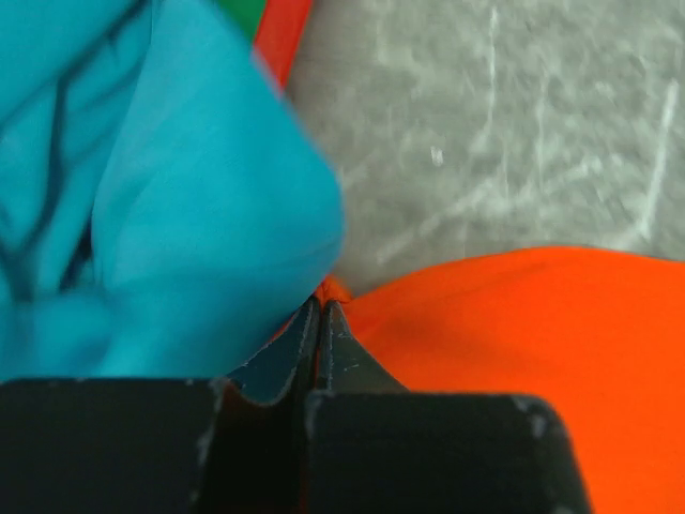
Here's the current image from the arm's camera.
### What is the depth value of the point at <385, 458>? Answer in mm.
30 millimeters.

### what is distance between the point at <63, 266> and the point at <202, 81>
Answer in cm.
9.4 centimeters.

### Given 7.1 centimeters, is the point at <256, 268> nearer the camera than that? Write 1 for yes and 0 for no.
0

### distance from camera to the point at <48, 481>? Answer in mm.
29 millimeters.

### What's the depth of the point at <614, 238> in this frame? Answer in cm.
25.6 centimeters.

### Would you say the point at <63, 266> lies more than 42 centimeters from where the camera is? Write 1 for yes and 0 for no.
0

